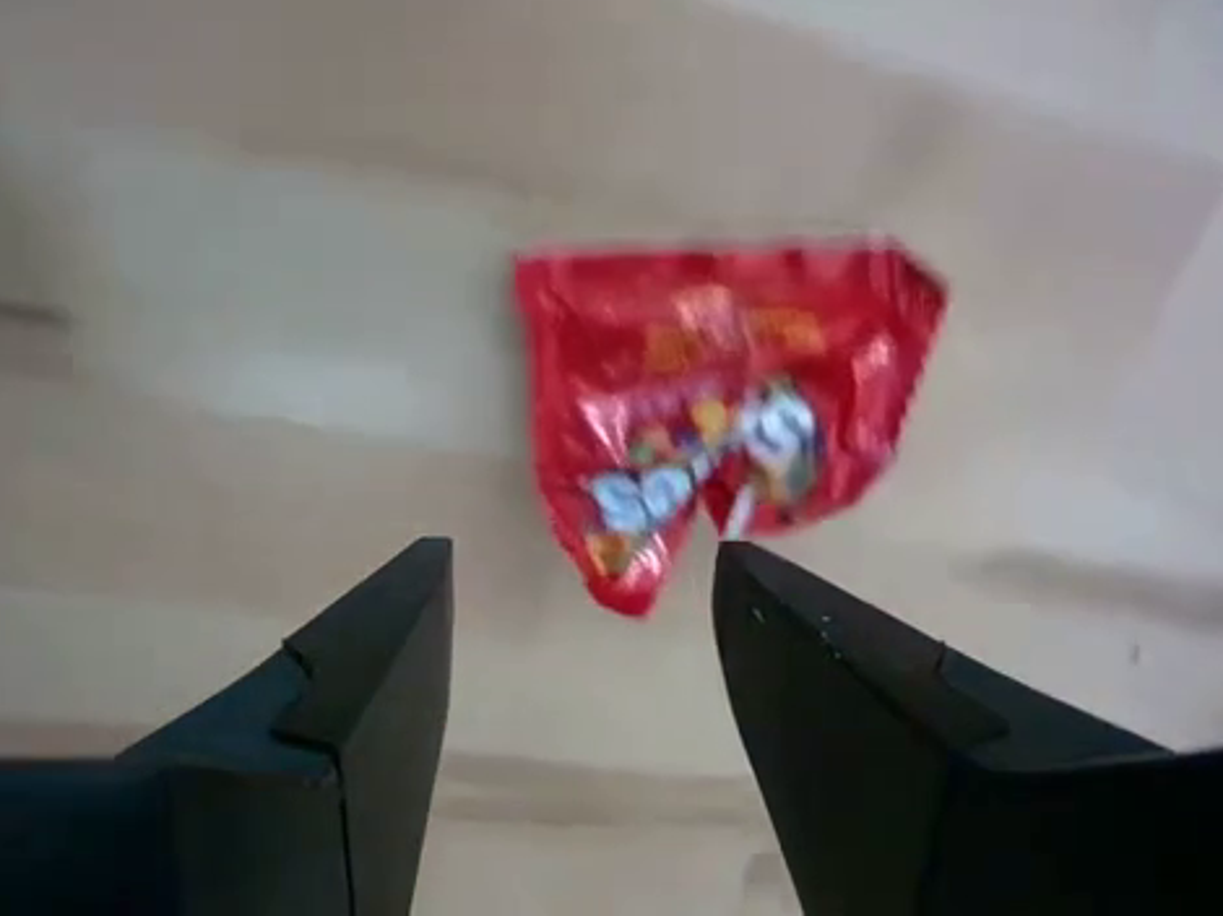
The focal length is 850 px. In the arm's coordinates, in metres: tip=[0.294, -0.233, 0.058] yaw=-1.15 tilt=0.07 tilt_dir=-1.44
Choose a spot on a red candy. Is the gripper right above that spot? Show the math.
Red candy: pixel (727, 425)
Going straight down, the gripper lands at: (567, 447)
Error right in the picture ≈ 0.029 m
Error up in the picture ≈ 0.003 m
Picture right, in the arm's axes = (cos(yaw), sin(yaw)) = (cos(-1.15), sin(-1.15)) = (0.408, -0.913)
Picture up, in the arm's axes = (-sin(yaw), cos(yaw)) = (0.913, 0.408)
Move = error right * picture right + error up * picture up = 0.029 * (0.408, -0.913) + 0.003 * (0.913, 0.408) = (0.015, -0.025) m
Target = tip + move = (0.294, -0.233) + (0.015, -0.025) = (0.309, -0.258) m
Length of the move = sqrt(0.015^2 + (-0.025)^2) = 0.029 m
Lined up (within 0.02 m)? 0.029 >= 0.02, so no
